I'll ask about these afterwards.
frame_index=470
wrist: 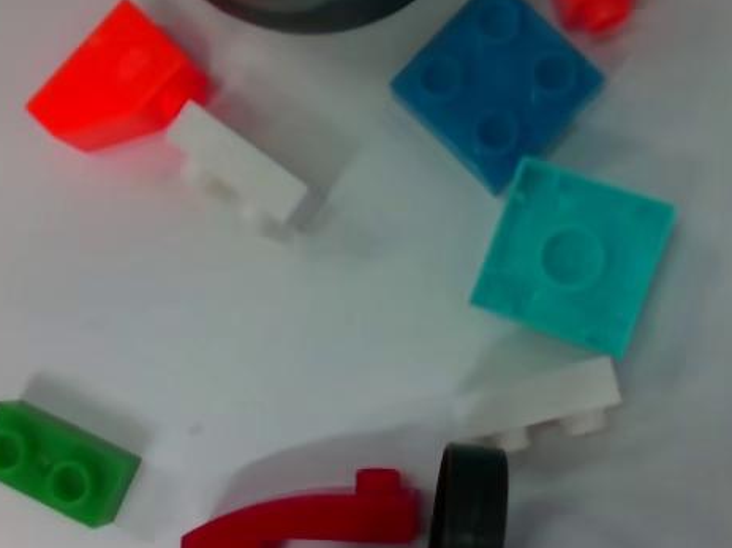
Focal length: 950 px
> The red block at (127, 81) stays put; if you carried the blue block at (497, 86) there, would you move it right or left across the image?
Left
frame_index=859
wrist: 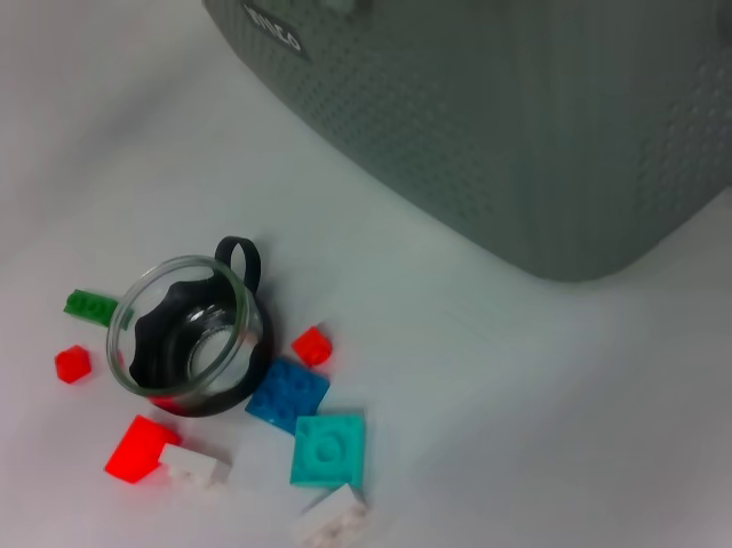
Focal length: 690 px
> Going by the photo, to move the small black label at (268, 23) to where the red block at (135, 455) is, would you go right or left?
Left
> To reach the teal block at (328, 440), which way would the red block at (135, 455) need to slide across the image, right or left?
Right
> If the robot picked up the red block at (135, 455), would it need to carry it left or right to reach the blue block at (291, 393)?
Right
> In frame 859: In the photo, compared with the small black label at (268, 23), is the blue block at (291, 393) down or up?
Down
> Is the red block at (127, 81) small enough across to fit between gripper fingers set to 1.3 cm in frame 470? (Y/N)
N
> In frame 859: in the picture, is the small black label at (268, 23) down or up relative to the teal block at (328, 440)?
Up
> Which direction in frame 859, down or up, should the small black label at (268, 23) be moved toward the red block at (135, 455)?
Down
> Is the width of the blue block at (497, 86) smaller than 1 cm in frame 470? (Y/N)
N
